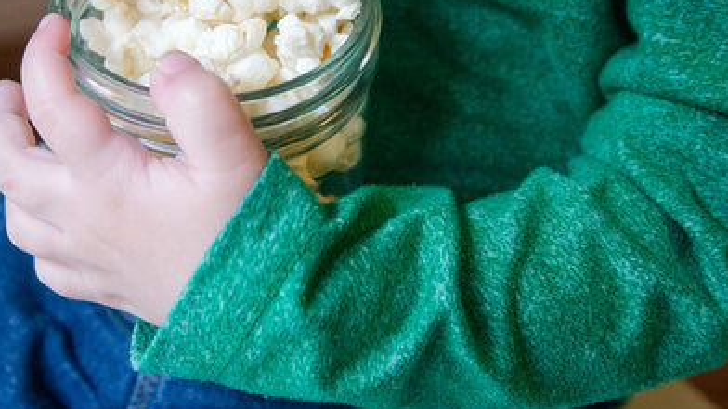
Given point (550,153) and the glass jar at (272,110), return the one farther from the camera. I'd go with point (550,153).
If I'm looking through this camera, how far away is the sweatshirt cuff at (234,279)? Roughly 35.2cm from the viewpoint.
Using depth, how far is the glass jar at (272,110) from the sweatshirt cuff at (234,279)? Roughly 4.5cm.
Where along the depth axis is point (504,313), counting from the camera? Roughly 37.1cm.
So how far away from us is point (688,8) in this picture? The camera is 39.7cm from point (688,8).
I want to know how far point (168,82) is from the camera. About 33.9cm.
